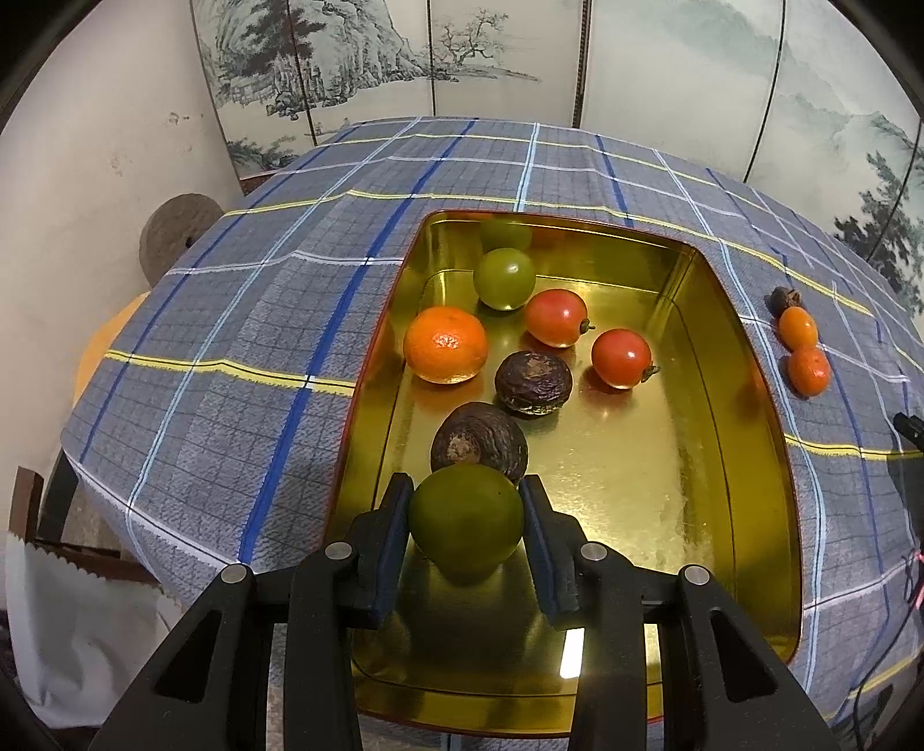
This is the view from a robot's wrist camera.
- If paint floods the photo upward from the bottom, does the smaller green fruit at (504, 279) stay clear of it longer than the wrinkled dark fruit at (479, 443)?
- yes
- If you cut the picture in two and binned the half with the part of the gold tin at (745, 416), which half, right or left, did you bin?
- right
